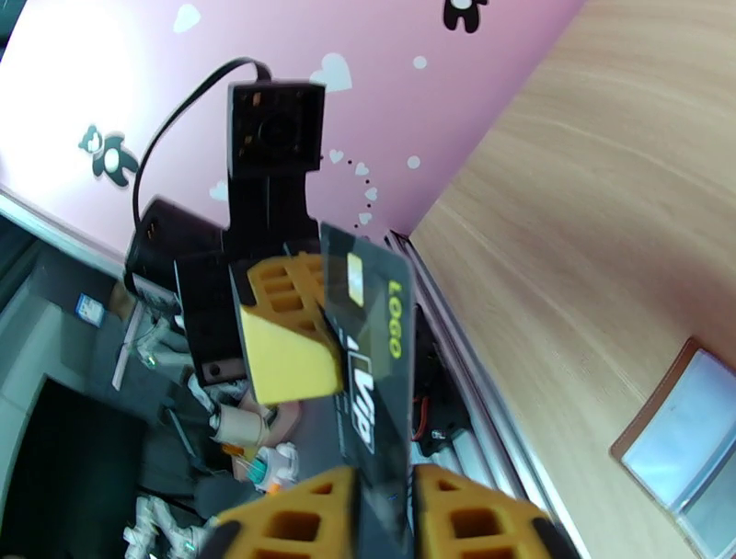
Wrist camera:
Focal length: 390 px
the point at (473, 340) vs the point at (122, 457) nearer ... the point at (473, 340)
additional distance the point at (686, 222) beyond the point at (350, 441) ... 13 cm
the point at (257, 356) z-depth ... 12 cm
